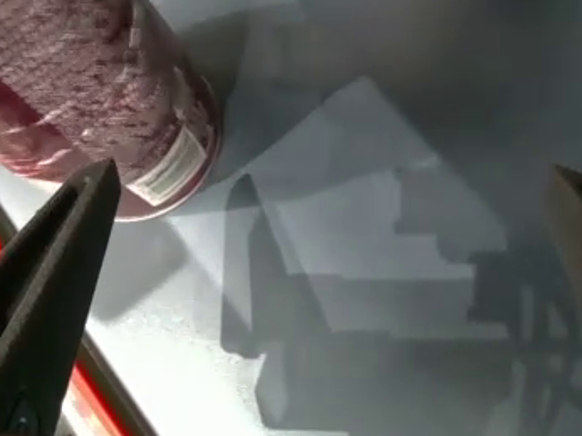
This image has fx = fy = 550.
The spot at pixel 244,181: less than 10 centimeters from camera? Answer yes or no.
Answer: no
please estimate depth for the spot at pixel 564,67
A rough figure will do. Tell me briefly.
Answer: Close to 22 centimeters.
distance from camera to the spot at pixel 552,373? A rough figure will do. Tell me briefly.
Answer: Looks like 20 centimeters.
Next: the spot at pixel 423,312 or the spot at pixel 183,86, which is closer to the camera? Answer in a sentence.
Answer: The spot at pixel 183,86 is closest.
